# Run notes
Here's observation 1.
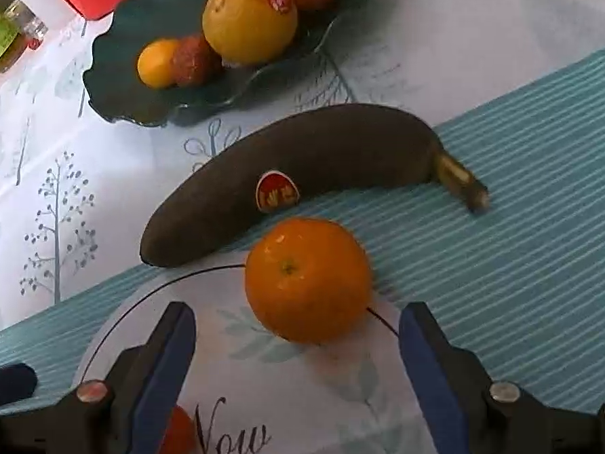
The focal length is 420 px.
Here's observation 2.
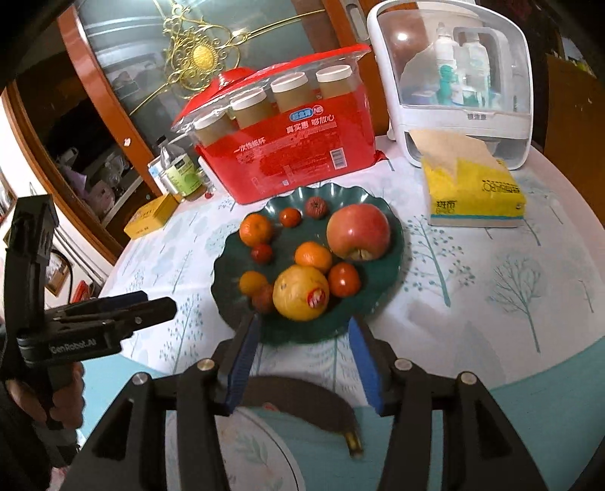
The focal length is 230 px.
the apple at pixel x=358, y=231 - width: 2.6 inches
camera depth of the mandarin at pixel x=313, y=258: 9.1 inches
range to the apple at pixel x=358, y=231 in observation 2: 8.4 inches
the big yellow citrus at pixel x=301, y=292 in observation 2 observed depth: 7.8 inches
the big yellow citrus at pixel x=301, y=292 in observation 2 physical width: 2.1 inches
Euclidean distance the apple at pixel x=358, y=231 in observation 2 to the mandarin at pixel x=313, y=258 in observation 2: 2.1 inches
